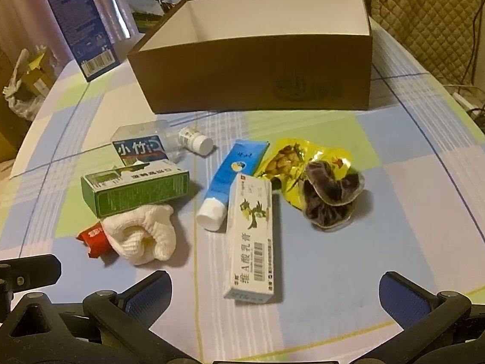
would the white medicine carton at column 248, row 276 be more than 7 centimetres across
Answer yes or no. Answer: No.
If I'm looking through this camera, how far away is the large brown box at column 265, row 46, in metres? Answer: 0.368 metres.
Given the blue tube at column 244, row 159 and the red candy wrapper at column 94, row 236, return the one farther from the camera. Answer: The blue tube.
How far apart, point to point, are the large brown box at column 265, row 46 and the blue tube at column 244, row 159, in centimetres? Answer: 14.4 centimetres.
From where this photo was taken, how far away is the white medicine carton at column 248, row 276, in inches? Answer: 10.5 inches.
